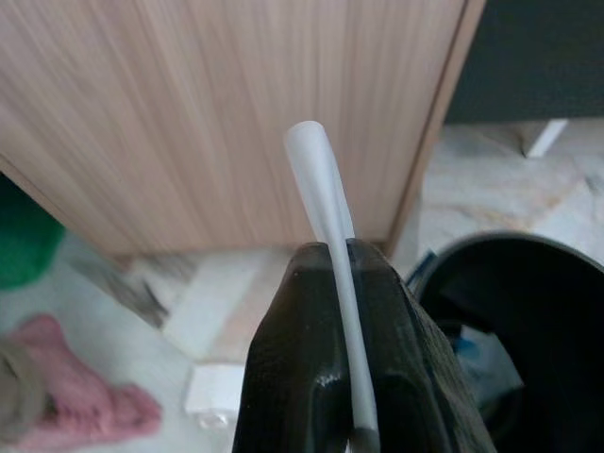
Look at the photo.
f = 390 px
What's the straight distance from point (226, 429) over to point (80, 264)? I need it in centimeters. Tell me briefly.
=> Roughly 48.1 centimetres.
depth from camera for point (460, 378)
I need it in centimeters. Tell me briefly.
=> 6.0 centimetres, roughly.
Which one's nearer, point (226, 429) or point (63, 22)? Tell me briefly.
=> Looks like point (63, 22).
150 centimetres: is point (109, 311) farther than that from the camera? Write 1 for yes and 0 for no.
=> 0
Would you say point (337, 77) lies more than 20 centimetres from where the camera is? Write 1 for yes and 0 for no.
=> 1
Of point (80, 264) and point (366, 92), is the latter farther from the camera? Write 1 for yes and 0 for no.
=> 0
